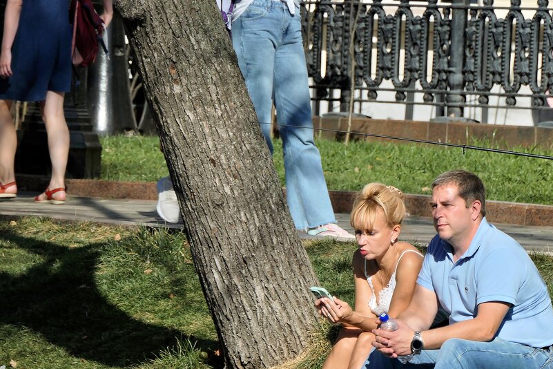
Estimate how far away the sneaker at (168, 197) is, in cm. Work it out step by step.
Edge pixels: (168, 176), (168, 222)
Actual size across the line of sight ≈ 21.3 cm
Size in the image = 222 - 176 = 46 px
Focal length ≈ 7570 px
Distance = focal length · actual size / size in the image = 7570 · 21.3 / 46 = 3505.2 cm
